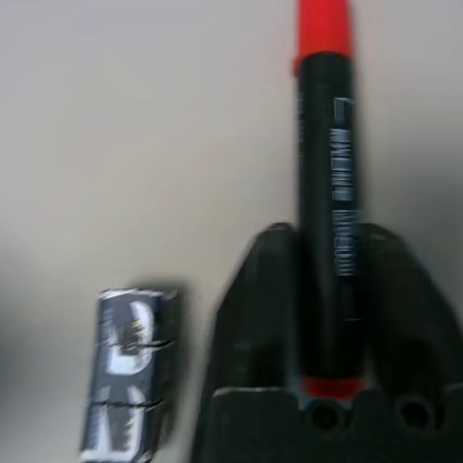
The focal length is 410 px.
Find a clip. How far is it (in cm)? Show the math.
Location: (130, 370)
Opposite edges: (92, 369), (180, 380)
Span in the image = sqrt((180 - 92)^2 + (380 - 369)^2) = 89 px
Physical span: about 2.3 cm
Depth = focal length * physical span / span in the image = 410 * 2.3 / 89 = 10.6 cm
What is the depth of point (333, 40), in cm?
11.5
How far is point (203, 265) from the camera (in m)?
0.118
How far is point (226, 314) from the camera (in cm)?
8.5
